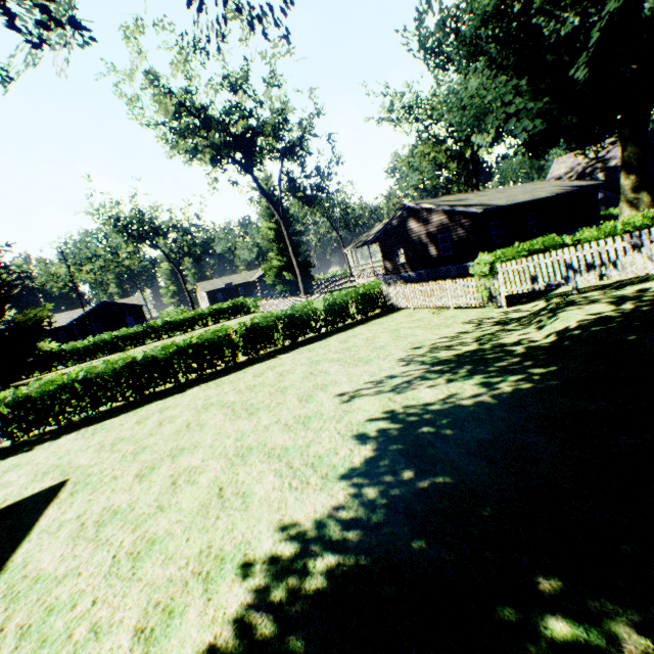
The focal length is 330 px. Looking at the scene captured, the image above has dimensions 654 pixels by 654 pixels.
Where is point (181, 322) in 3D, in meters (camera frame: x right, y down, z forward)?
(-16.39, -0.52, 36.81)

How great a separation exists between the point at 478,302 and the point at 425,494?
11146mm

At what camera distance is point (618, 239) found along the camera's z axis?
9.45 m

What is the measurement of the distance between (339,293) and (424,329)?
19.0 feet

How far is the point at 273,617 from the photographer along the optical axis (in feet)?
11.0

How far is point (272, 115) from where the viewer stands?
24.7m

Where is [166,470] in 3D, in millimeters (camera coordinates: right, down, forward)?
(-3391, 3025, 6891)

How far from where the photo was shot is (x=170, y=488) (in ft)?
20.2

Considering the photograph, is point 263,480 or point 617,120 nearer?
point 263,480

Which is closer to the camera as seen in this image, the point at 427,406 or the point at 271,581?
the point at 271,581

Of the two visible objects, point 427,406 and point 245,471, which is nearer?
point 245,471

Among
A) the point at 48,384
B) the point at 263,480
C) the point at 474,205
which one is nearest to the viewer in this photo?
the point at 263,480

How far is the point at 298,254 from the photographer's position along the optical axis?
4234cm

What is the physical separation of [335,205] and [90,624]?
66.7m

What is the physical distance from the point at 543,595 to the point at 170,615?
3.84m

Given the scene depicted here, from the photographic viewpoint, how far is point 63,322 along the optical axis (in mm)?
55188

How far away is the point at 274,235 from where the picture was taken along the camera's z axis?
40906mm

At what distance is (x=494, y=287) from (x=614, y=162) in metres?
50.8

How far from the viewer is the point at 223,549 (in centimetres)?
439

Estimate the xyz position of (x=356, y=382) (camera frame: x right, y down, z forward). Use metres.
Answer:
(0.82, 1.56, 9.16)

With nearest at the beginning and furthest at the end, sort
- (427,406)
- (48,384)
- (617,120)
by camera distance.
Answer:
1. (427,406)
2. (48,384)
3. (617,120)

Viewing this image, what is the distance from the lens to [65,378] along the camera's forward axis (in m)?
11.7

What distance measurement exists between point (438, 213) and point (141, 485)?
25.3m
